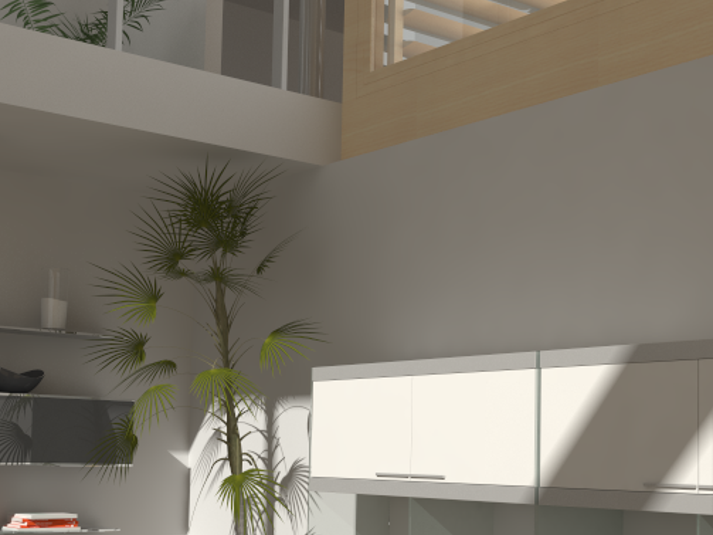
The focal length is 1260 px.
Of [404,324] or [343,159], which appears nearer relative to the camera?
[404,324]

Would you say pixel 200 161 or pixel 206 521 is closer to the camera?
pixel 200 161

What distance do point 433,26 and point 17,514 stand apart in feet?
9.21

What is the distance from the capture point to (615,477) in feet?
11.8

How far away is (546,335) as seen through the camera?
14.5ft

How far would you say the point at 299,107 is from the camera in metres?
5.59

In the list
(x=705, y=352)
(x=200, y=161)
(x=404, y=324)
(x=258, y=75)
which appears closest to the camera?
(x=705, y=352)

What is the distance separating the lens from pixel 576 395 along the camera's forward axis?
3.75 m

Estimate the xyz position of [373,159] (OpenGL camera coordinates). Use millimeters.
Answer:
(73, 451, -5343)

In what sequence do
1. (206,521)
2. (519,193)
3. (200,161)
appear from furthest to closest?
(206,521) → (200,161) → (519,193)

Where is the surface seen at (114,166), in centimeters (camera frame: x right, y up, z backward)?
(-110, 45, -576)

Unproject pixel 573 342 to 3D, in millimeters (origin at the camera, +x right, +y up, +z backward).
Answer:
(749, -259, -4319)

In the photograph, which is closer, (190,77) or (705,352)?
(705,352)

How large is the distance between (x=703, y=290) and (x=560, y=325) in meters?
0.61

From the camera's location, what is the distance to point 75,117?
4928 mm

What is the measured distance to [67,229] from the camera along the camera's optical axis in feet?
19.8

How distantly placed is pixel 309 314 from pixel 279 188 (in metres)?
0.66

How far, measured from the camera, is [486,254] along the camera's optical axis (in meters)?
4.72

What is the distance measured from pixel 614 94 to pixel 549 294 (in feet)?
2.36

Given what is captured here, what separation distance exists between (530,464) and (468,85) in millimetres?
1793

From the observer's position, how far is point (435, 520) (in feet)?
14.3

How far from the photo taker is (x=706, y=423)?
132 inches

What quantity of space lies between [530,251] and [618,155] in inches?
19.5
